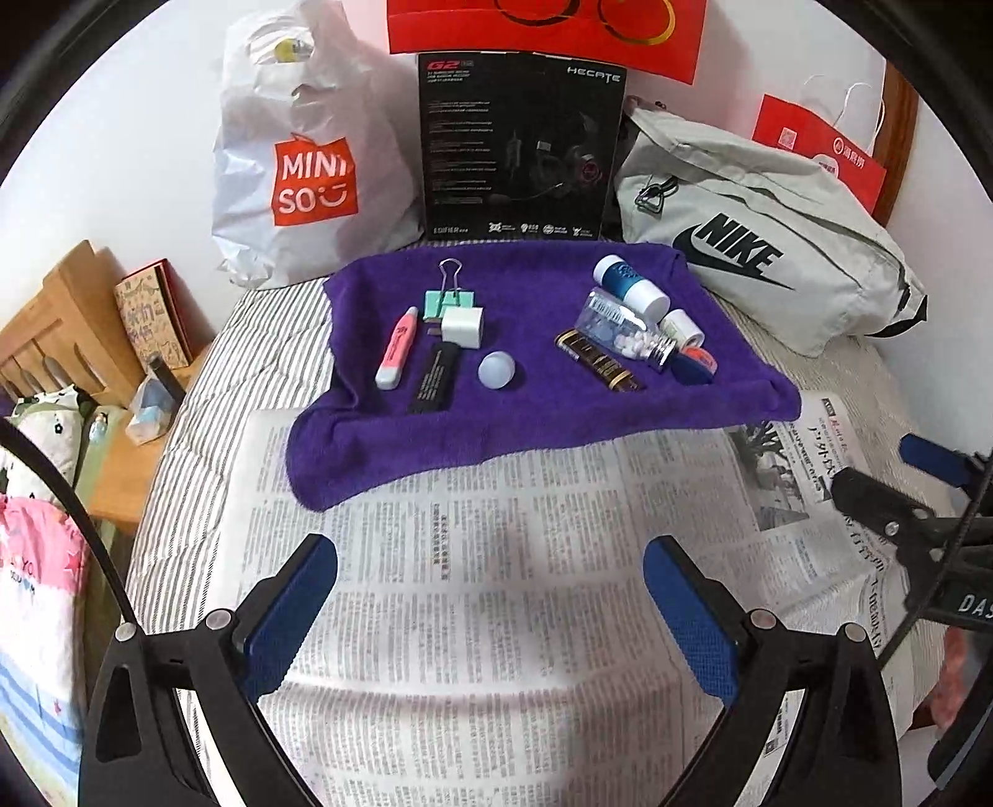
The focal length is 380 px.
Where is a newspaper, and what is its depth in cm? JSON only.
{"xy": [497, 621], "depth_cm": 18.6}
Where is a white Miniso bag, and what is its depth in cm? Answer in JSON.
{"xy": [305, 161], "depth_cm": 24.7}
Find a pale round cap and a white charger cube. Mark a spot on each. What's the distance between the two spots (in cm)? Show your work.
Pale round cap: at (497, 371), depth ≈ 25.9 cm
White charger cube: at (463, 328), depth ≈ 27.9 cm
Offset across the image ≈ 4.5 cm
Depth offset = 27.9 - 25.9 = 2.0 cm
Straight-line distance = √(offset across the image² + depth offset²) = √(4.5² + 2.0²) = 4.9 cm
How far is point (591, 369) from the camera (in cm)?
28.1
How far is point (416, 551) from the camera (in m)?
0.210
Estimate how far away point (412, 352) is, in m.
0.296
